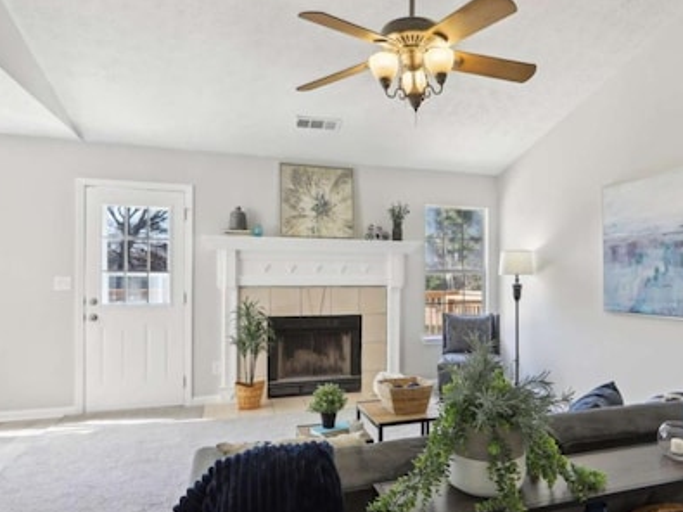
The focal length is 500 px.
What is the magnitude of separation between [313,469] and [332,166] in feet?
14.0

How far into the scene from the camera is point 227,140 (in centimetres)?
490

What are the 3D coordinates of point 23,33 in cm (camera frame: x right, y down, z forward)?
(-199, -141, 354)

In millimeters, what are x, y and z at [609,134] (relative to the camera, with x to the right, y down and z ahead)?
(2213, -1005, 3884)

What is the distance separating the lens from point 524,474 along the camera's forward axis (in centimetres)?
132

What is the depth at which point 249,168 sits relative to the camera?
17.0ft

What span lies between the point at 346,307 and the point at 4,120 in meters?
3.26

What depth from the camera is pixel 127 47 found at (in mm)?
3633

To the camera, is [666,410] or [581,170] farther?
[581,170]

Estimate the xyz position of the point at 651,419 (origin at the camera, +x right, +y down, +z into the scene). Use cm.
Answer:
(122, 65, 181)

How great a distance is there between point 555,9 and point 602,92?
3.66 ft

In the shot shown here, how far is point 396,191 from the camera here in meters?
5.48

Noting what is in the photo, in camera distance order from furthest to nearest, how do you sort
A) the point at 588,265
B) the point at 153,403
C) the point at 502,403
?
the point at 153,403 > the point at 588,265 > the point at 502,403

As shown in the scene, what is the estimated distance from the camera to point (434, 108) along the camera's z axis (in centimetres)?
434

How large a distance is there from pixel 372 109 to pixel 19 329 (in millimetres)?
3601

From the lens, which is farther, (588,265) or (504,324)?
(504,324)

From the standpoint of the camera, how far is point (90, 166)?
491 centimetres

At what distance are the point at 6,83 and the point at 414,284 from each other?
3.82 meters

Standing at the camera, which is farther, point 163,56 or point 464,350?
point 464,350

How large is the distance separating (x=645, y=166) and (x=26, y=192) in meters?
5.14

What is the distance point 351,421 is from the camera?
12.3 feet

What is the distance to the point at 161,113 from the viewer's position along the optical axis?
14.5 feet

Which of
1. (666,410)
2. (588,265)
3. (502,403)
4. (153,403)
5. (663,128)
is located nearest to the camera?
(502,403)
